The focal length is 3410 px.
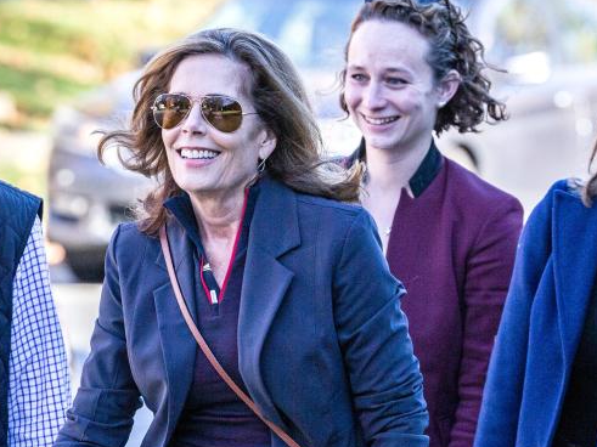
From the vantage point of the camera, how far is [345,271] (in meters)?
6.50

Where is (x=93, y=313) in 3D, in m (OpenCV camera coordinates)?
(-1.19, 0.53, 19.74)

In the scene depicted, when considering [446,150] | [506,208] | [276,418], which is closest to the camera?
[276,418]

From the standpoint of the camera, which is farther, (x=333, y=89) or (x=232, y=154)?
(x=333, y=89)

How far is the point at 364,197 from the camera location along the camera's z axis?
8.51 m

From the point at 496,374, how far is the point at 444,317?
1.44 ft

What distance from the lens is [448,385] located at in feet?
26.7

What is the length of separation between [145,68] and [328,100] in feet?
35.4

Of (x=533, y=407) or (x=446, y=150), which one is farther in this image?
(x=446, y=150)

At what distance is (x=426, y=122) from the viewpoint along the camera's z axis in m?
8.48

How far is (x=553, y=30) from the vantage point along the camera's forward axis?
974 inches

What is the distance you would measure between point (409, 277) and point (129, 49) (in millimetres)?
37939

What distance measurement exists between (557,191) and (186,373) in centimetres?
160

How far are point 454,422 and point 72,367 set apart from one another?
5356 mm

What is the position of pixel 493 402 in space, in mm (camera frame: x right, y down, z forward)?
(437, 403, 7665)

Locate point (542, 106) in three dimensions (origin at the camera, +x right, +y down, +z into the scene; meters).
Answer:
(1.69, -0.81, 23.67)

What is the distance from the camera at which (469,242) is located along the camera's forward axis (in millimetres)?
8239

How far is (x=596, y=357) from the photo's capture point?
7.45m

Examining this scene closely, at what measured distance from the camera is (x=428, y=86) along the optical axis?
27.9 feet

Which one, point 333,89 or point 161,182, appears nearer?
point 161,182

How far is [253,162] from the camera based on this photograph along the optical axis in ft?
22.3

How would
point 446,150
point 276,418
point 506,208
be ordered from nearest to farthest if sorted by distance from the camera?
point 276,418
point 506,208
point 446,150

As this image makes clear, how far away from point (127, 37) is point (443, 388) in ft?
128
